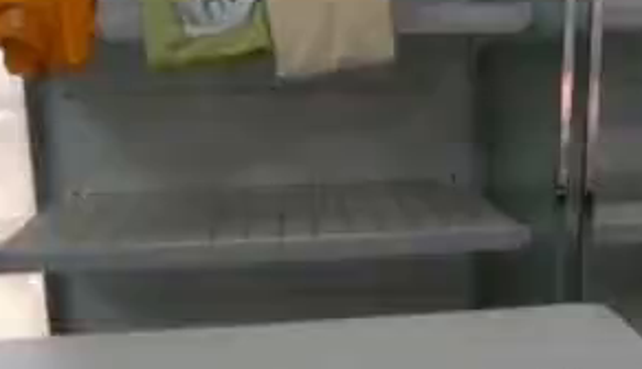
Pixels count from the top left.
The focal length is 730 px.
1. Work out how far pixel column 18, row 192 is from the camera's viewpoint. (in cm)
It's 177.2 cm away.
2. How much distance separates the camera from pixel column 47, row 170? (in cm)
The depth is 156.7 cm.
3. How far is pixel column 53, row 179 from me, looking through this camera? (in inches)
I'd say 61.9 in.
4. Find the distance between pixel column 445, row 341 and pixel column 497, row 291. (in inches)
Around 35.2 in, point to point.
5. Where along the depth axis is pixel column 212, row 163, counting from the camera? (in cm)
The depth is 157.5 cm.
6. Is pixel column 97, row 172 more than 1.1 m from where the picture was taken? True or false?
True.
